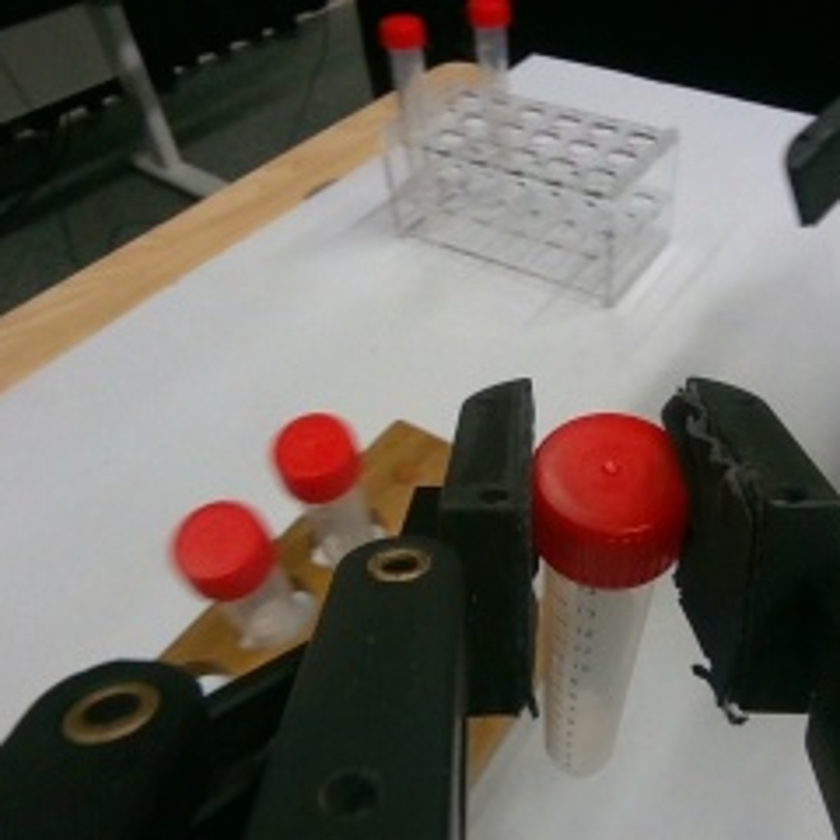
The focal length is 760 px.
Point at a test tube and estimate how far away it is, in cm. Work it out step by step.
Location: (222, 544)
Edge pixels: (210, 597), (271, 556)
Size in the image = √((271 − 210)² + (597 − 556)²) = 73 px
Physical size ≈ 1.5 cm
Distance from the camera = focal length × physical size ÷ size in the image = 760 × 1.5 ÷ 73 = 15.6 cm
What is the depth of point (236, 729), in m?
0.065
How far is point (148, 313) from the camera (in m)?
0.440
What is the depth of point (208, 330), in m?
0.428
